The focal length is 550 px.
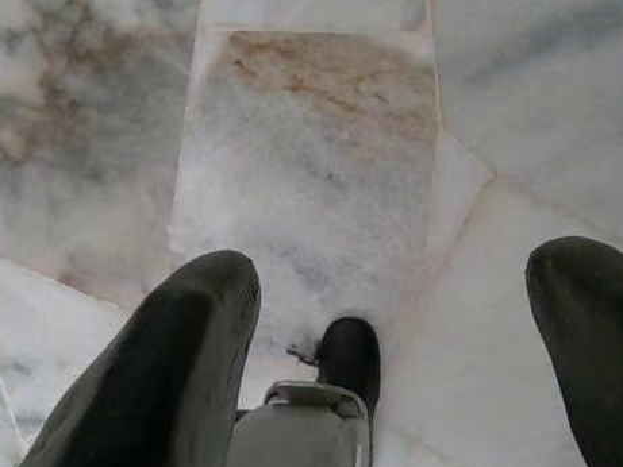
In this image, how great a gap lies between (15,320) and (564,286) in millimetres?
748

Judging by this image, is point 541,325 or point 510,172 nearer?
point 541,325

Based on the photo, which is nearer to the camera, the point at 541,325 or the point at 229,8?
the point at 541,325

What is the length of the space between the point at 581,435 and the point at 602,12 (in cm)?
68.2

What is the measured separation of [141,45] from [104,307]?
33.1 centimetres

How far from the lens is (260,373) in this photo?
0.65m

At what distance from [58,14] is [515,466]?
2.586 feet

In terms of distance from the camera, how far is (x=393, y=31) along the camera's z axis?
662 millimetres

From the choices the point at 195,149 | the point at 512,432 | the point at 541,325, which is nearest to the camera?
the point at 541,325

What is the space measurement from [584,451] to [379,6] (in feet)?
2.18

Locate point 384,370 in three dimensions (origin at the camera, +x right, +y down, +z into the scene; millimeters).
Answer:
(85, 159, 622)

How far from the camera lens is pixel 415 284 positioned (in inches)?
24.67

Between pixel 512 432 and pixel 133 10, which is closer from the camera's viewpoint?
pixel 512 432

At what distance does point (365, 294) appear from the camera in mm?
635

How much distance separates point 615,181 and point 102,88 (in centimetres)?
62.8

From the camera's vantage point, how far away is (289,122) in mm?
670

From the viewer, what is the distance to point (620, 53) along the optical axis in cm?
62.0

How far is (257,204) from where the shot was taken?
0.67m

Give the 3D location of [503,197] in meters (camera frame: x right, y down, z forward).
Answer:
(0.220, -0.041, 0.621)

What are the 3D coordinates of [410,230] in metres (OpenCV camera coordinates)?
(0.115, -0.003, 0.634)

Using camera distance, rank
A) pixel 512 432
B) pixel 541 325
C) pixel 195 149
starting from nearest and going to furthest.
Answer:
1. pixel 541 325
2. pixel 512 432
3. pixel 195 149

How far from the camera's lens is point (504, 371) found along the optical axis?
600mm

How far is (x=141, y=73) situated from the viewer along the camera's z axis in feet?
2.32
